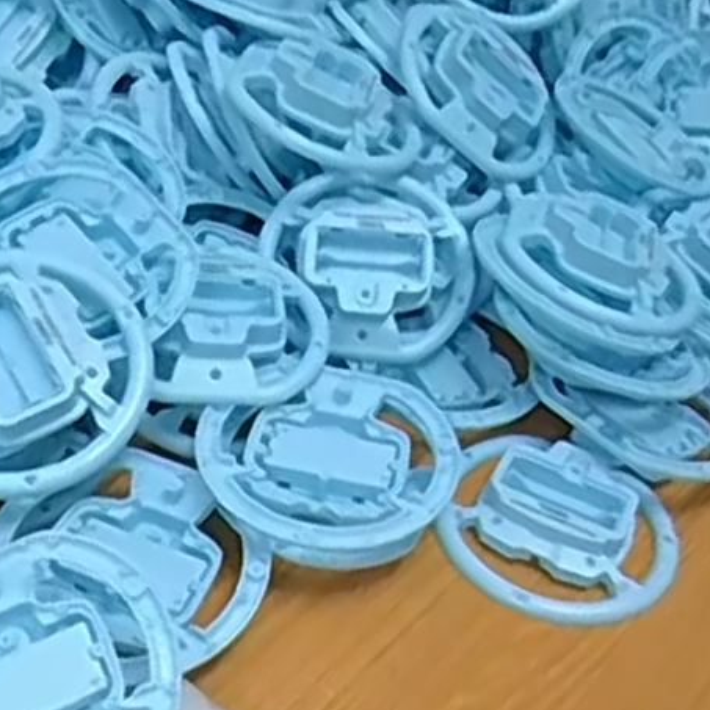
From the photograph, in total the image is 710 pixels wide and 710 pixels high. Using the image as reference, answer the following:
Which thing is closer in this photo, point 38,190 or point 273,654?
point 273,654

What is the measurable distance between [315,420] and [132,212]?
0.411ft

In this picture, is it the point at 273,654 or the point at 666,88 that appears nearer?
the point at 273,654

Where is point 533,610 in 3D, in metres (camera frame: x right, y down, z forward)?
(0.073, 0.104, 0.449)

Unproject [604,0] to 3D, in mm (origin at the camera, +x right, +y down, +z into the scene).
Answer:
(158, -225, 703)

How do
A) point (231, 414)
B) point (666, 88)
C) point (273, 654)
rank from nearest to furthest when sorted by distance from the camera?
point (273, 654)
point (231, 414)
point (666, 88)

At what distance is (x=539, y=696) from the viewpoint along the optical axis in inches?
16.70

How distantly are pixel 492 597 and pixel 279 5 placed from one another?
0.33 meters

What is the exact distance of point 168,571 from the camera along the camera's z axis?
422 mm

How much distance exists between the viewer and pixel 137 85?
57.0 centimetres

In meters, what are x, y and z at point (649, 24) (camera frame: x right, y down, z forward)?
(0.186, -0.209, 0.699)

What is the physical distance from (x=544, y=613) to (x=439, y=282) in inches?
7.20

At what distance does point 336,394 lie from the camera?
0.49 meters

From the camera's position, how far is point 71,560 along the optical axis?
1.241 ft

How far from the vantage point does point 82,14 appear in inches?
23.21

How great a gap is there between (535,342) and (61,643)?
0.833ft

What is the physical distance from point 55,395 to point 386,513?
13.7 centimetres

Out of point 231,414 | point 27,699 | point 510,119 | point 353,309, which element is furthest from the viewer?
point 510,119

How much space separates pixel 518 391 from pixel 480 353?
3.9cm

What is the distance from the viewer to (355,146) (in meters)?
0.54

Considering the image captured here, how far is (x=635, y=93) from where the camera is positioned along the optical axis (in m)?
0.69

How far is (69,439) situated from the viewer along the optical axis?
18.72 inches
